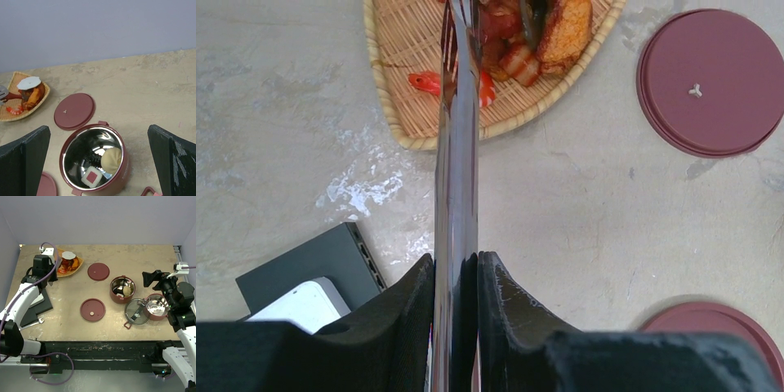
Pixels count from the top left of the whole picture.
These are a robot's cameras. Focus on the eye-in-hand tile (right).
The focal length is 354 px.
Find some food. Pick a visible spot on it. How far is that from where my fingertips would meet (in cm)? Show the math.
Where the fingertips would meet: pixel (462, 256), depth ≈ 14.8 cm
Food: pixel (554, 32), depth ≈ 28.1 cm
Forward = object depth − fingertip depth = 28.1 − 14.8 = 13.3 cm
Right of the fingertips ≈ 6.7 cm
Down from the fingertips ≈ -15.6 cm
Distance = √(forward² + right² + down²) = √(13.3² + 6.7² + (-15.6)²) = 21.6 cm
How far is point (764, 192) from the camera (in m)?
0.330
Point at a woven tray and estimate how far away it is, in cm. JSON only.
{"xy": [402, 48], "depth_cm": 30.9}
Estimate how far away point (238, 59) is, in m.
0.324
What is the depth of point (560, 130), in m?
0.328
